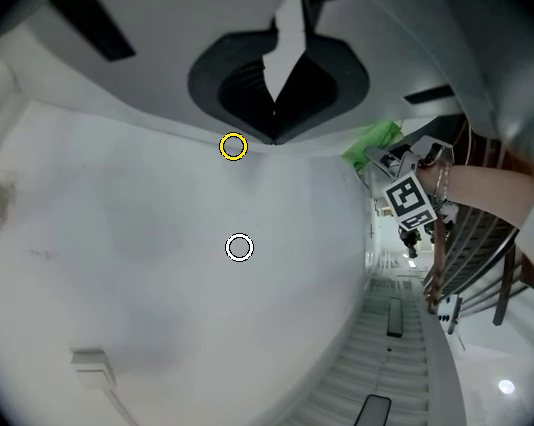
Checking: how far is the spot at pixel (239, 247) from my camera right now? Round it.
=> ~46 cm
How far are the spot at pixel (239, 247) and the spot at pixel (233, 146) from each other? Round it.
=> ~32 cm
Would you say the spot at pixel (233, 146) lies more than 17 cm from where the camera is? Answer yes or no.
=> yes
